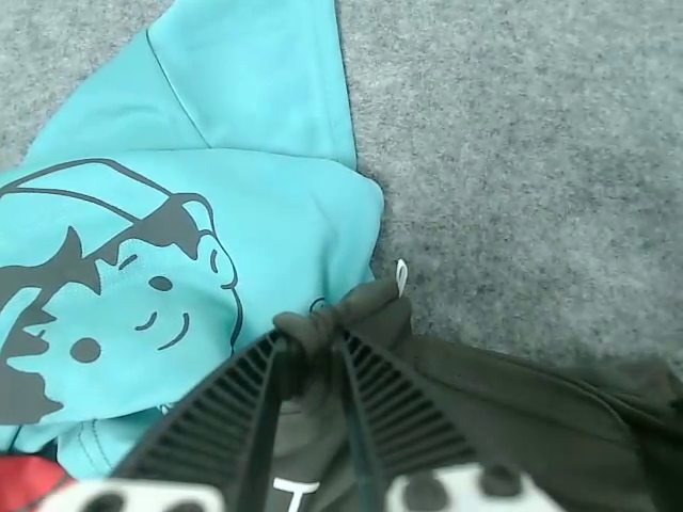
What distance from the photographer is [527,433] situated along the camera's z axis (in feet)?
0.62

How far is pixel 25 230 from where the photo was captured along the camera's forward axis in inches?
8.34

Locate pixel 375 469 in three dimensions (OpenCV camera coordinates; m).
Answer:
(0.007, 0.036, 0.082)

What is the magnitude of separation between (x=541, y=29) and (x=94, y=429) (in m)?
0.27

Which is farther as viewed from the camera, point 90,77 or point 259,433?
point 90,77

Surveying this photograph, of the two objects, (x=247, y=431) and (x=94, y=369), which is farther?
(x=94, y=369)

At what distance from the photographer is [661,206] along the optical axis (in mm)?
232

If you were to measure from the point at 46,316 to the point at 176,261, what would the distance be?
54mm

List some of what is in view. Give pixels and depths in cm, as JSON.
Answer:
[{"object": "teal shirt", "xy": [191, 223], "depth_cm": 21.4}]

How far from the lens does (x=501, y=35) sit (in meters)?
0.24

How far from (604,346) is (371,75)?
0.17 m

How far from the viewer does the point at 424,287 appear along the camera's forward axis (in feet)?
0.75

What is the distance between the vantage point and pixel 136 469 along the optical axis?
0.08 m

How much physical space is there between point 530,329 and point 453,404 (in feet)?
0.49

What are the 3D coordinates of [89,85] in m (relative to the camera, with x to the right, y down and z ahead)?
(-0.121, -0.083, 0.244)

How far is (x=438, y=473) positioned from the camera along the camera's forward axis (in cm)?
7.6

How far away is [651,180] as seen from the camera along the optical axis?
23.2cm

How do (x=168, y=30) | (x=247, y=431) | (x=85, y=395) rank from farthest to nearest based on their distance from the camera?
(x=168, y=30)
(x=85, y=395)
(x=247, y=431)
